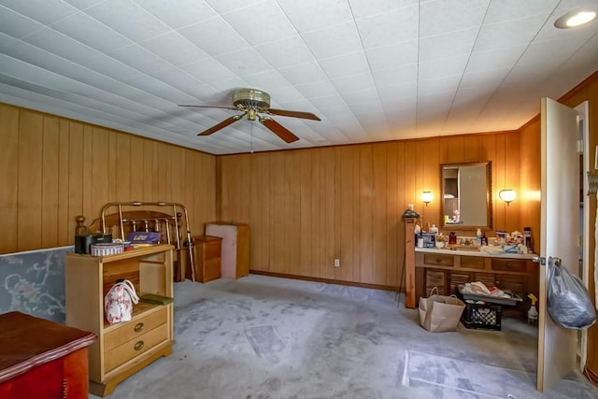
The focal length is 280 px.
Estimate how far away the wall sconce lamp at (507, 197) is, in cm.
376.2
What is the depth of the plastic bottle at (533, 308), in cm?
322.7
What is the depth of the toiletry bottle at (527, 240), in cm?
340.2
